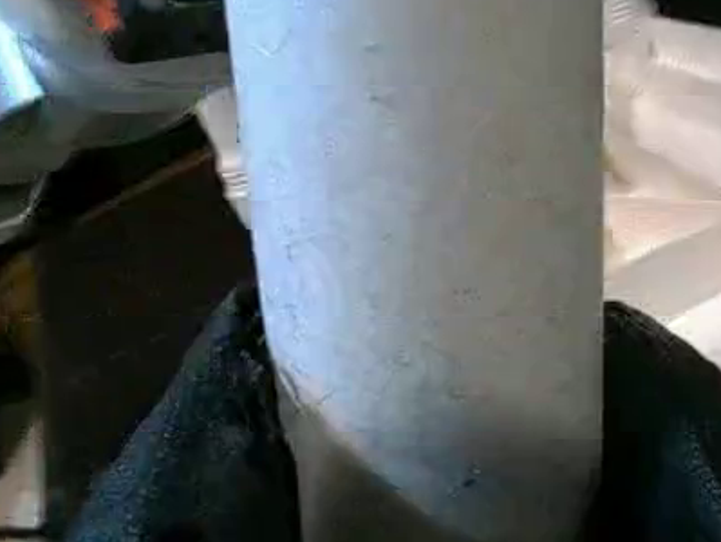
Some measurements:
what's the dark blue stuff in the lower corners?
it looks like dark blue fabric, probably someone's jeans.
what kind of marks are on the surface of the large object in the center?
it has small dark specks and thin scratch-like lines scattered over it.
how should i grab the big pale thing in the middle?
open the gripper wide and close it gently around the sides, since it's broad and looks rounded.
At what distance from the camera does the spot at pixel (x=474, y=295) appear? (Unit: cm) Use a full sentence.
The z-distance from the camera to the spot at pixel (x=474, y=295) is 7 cm.
